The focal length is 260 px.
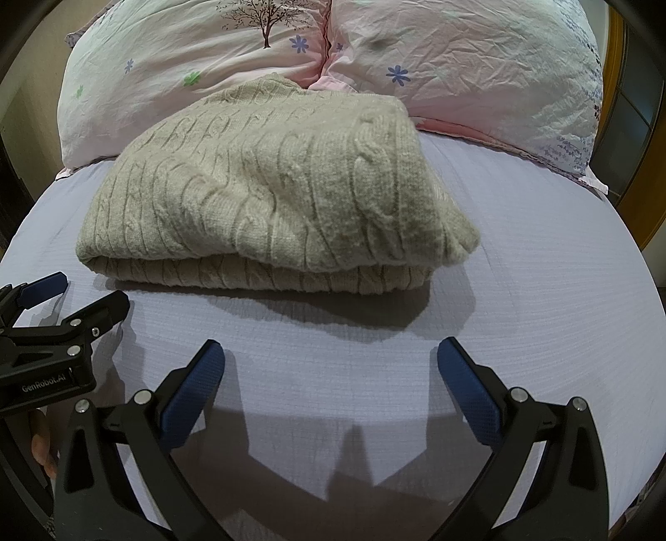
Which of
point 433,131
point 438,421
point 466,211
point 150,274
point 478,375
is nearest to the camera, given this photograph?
point 478,375

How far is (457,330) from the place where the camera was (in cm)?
12.5

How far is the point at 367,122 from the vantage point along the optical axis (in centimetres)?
8.8

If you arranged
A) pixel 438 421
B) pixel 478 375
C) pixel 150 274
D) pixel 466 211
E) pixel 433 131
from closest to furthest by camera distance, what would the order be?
pixel 478 375
pixel 438 421
pixel 150 274
pixel 466 211
pixel 433 131

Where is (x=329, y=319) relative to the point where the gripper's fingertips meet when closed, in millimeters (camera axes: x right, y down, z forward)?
(-2, -13, 1)

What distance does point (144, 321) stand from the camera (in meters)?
0.12

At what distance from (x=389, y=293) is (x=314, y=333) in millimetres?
47

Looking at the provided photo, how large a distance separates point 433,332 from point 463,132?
27.5 cm

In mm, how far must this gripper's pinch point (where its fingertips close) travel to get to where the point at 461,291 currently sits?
81

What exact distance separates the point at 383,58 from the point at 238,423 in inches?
13.52

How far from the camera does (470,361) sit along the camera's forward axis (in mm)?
87

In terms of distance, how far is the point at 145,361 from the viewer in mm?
111

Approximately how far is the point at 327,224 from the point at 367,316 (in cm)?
6.1

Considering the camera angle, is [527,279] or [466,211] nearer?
[527,279]

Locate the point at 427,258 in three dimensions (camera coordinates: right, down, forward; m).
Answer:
(0.037, -0.006, 0.095)

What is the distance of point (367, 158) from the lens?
0.265 feet

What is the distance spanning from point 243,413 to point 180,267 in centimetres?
8.6

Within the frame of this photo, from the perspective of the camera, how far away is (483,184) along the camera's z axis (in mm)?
207

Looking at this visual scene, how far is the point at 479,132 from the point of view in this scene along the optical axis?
25.1cm

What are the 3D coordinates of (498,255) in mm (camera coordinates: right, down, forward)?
(120, -14, 156)

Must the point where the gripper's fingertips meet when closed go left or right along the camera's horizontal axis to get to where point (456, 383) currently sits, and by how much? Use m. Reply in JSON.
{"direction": "right", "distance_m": 0.051}

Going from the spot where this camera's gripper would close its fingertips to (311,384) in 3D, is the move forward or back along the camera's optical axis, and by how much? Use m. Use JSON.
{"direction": "back", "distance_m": 0.019}

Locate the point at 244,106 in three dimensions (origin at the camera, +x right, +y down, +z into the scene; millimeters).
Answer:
(-72, -138, 170)

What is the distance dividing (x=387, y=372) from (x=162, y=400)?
3.81 inches

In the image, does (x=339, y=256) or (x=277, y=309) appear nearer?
(x=339, y=256)

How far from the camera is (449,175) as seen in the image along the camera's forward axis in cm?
21.1
